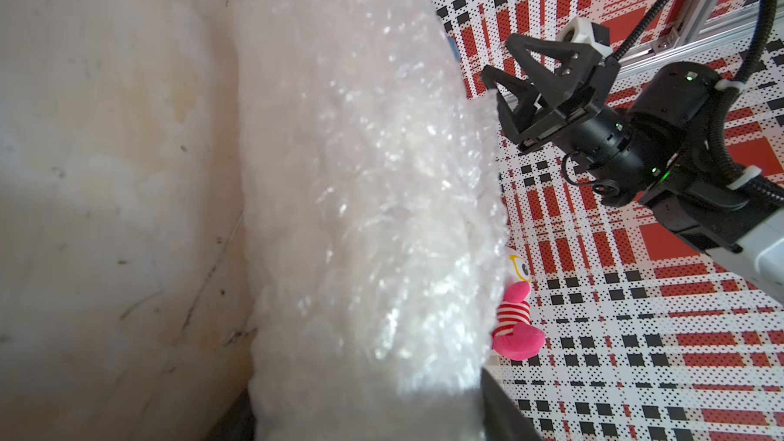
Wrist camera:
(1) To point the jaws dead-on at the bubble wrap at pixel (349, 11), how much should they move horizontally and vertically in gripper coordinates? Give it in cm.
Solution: Left: 0.5 cm; up: 9.7 cm.
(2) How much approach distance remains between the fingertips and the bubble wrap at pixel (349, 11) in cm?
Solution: 1.8 cm.
